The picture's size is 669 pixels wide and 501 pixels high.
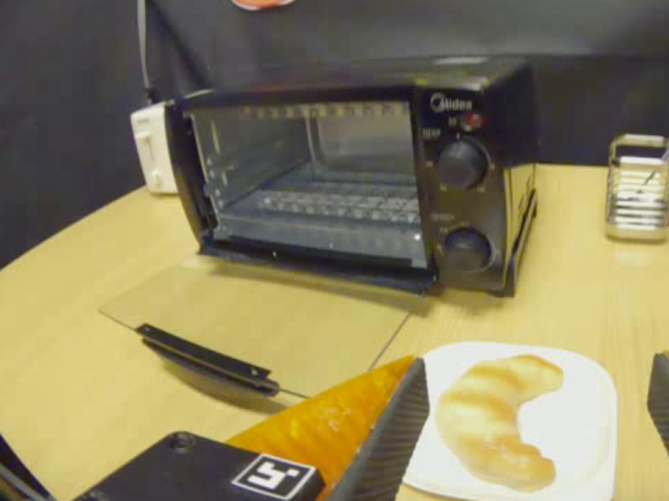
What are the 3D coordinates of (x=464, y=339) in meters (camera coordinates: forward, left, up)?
(0.341, -0.098, -0.081)

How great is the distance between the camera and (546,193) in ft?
1.87

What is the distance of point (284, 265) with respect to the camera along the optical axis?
1.418 feet

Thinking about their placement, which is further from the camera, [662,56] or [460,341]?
[662,56]

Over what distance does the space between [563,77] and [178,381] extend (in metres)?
0.75

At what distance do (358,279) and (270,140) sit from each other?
22.7 centimetres

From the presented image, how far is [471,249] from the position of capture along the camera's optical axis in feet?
1.09

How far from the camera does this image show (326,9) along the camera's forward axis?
0.81 metres

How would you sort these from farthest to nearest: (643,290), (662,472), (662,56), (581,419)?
1. (662,56)
2. (643,290)
3. (581,419)
4. (662,472)

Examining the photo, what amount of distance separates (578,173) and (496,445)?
56.3 cm

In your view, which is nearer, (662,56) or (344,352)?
(344,352)

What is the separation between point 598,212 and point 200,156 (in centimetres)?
46.9

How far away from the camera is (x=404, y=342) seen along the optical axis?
0.35 meters

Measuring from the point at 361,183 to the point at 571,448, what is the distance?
412mm

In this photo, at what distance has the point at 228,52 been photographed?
983 mm

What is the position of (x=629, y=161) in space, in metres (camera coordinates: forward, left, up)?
(0.394, -0.309, 0.106)

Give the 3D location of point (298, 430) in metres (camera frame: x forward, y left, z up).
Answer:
(0.115, 0.015, -0.055)

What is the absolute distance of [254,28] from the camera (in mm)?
920

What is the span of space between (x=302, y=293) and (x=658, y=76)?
0.68 m

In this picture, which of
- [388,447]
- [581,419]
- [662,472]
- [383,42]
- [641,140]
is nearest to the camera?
[388,447]

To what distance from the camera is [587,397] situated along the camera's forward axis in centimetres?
24.2

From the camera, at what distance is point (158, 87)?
1.15 metres

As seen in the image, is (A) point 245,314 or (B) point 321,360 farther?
(A) point 245,314
